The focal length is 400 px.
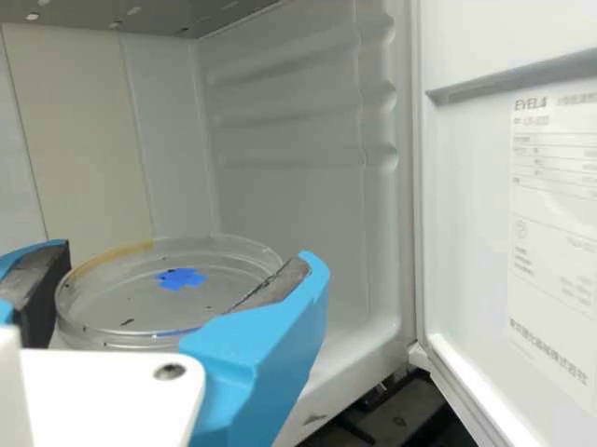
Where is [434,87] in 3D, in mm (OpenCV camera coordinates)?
(81, -84, 252)

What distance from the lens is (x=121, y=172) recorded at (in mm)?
440

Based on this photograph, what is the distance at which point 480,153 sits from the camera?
0.695ft

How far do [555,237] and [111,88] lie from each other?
16.57 inches

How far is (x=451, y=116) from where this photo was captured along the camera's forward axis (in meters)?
0.238

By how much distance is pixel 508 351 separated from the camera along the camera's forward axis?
0.691 ft

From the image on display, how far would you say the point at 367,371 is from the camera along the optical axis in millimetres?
308

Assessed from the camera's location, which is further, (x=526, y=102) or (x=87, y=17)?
(x=87, y=17)

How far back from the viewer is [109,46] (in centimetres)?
41.7

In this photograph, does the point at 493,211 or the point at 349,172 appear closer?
the point at 493,211

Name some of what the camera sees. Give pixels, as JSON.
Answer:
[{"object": "clear petri dish", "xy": [141, 298]}]

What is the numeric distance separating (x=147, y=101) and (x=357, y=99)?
25.2cm

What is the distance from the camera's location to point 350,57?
0.312m

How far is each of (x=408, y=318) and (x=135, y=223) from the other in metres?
0.309

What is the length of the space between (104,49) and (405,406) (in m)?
0.435

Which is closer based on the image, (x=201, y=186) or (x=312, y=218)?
(x=312, y=218)

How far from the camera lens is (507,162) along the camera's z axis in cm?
19.0

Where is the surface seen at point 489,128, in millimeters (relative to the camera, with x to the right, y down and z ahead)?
(92, -47, 202)
